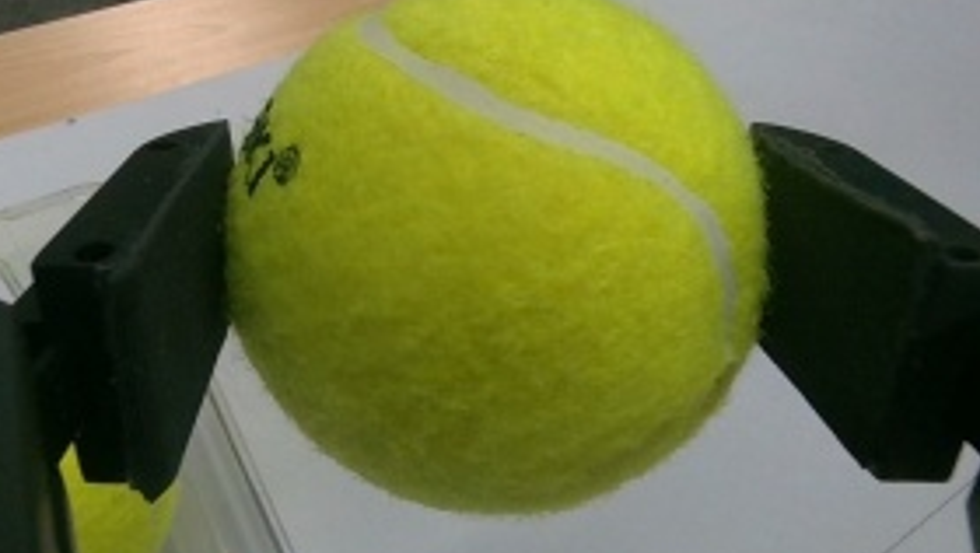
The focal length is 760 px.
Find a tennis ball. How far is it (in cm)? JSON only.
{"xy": [495, 239], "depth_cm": 7.9}
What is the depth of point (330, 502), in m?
0.228
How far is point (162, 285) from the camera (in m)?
0.082
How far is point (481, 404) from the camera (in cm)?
8.3
